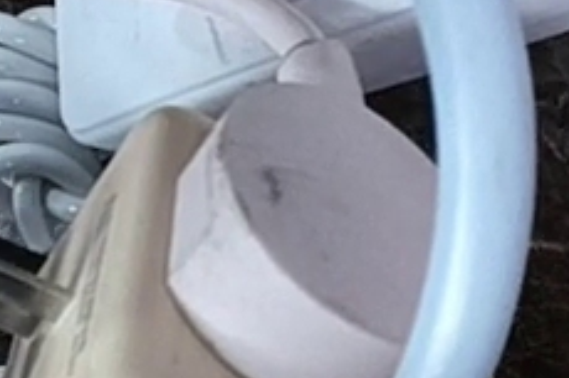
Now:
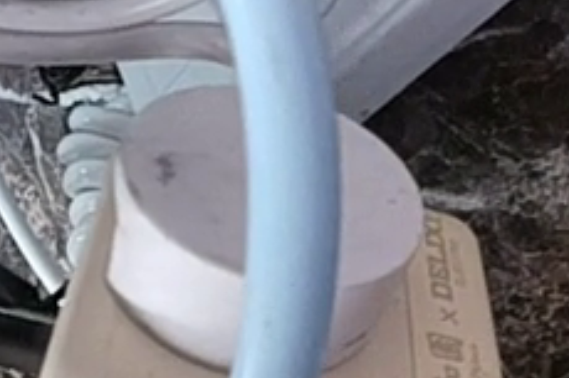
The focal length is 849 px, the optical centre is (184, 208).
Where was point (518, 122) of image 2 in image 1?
[537, 350]
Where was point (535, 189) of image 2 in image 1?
out of view
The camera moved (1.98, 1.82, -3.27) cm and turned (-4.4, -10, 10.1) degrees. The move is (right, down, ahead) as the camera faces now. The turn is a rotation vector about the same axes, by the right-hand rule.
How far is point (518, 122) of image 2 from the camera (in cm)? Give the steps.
Match in image 1: (537, 350)
Lens distortion: too large to triangulate
Estimated depth ~ 15.4 cm
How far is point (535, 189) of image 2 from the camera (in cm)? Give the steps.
Match in image 1: out of view, so can't triangulate
Estimated depth ~ 15.2 cm
